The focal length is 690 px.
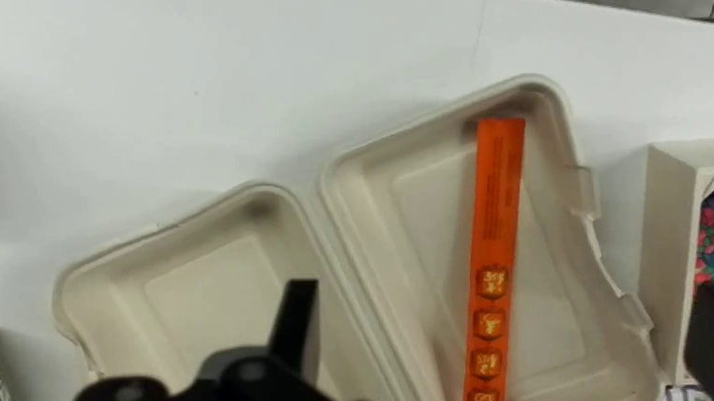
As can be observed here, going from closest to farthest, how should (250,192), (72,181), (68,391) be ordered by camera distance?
(250,192) < (72,181) < (68,391)

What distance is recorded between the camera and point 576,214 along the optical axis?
39.7cm

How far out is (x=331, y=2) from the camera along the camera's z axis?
1.289 ft

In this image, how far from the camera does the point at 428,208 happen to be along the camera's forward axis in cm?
42.7

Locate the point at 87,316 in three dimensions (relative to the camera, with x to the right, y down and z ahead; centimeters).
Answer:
(-15.5, 6.7, 39.8)

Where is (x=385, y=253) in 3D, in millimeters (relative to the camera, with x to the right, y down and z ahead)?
(18, 33, 428)

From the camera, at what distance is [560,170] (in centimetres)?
40.2

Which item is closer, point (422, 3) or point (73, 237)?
point (422, 3)

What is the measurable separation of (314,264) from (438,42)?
151mm

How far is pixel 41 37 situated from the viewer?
39.7cm

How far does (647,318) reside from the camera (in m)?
0.40

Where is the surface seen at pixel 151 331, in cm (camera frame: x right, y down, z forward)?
(-12.9, 8.3, 43.3)

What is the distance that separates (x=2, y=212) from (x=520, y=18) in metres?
0.33

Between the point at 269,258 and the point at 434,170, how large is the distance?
116mm

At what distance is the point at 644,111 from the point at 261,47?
0.758 feet

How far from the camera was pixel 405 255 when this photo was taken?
0.43m

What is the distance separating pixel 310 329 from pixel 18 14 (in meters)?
0.34

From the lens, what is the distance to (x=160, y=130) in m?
0.41

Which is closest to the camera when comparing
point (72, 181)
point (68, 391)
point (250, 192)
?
point (250, 192)

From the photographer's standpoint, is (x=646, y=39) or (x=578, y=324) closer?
(x=646, y=39)

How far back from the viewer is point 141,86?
40.5 centimetres

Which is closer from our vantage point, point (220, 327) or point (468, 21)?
point (468, 21)

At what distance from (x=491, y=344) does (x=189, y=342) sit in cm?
19.2
